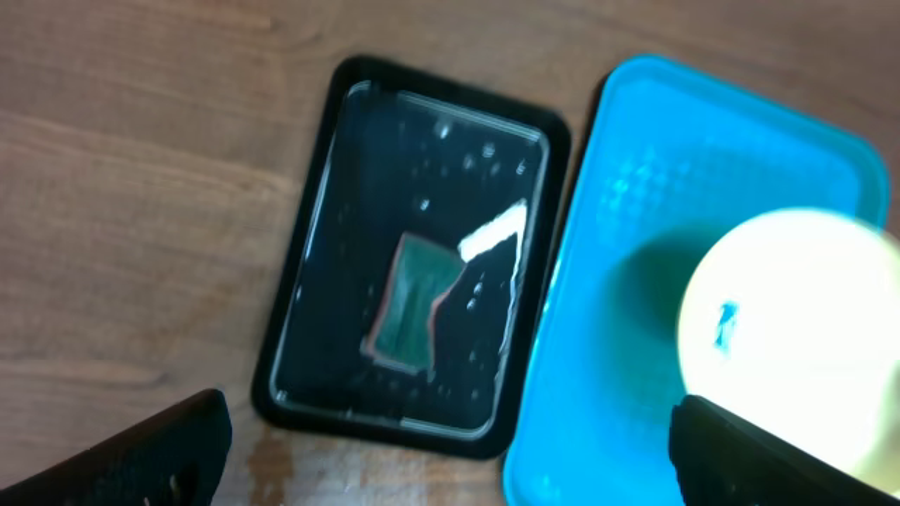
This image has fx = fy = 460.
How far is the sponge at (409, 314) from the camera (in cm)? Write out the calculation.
Actual size ≈ 10.0 cm
Edge pixels: (391, 365), (436, 244)
Apparent size = √((436 − 391)² + (365 − 244)²) = 129 px
Distance from the camera = focal length × actual size ÷ apparent size = 460 × 10.0 ÷ 129 = 35.7 cm
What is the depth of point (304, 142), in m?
0.357
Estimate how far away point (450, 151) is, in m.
0.371
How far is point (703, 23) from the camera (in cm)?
43.2
